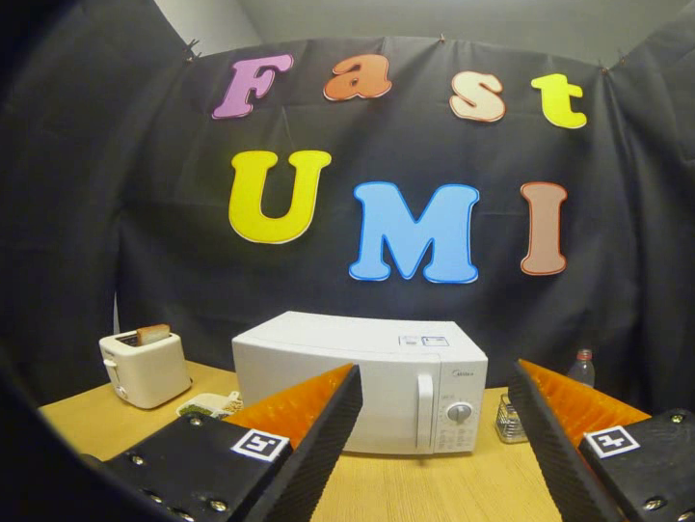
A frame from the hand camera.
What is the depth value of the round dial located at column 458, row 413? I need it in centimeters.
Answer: around 40.2 centimeters
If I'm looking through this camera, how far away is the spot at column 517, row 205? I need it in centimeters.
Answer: around 74.5 centimeters
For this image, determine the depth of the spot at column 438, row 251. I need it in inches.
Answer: around 30.9 inches
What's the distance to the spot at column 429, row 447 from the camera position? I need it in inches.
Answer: around 16.5 inches
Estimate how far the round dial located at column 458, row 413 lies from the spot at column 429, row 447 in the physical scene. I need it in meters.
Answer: around 0.096 meters
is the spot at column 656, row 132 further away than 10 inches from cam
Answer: yes
